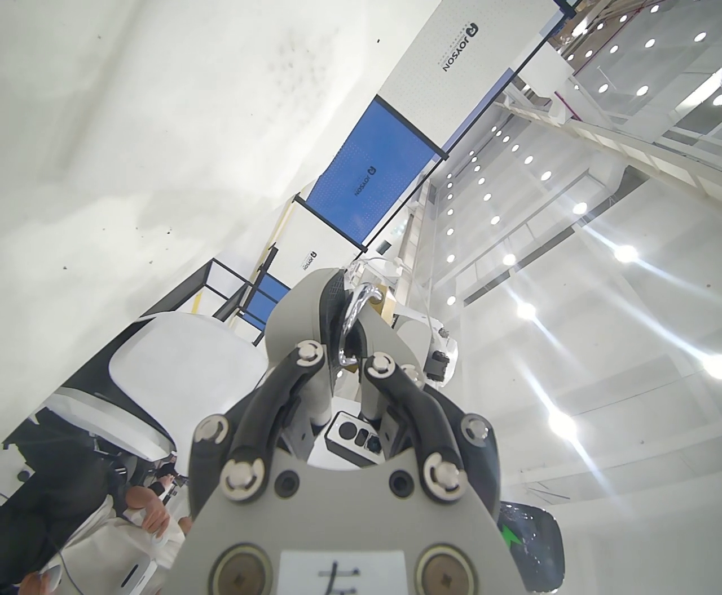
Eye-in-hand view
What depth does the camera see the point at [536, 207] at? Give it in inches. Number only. 341.3
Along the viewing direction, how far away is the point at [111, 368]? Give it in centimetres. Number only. 37.3
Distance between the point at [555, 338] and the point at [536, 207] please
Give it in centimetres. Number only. 431.5
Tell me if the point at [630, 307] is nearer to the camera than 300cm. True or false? False.
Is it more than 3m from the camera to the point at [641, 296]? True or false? True.
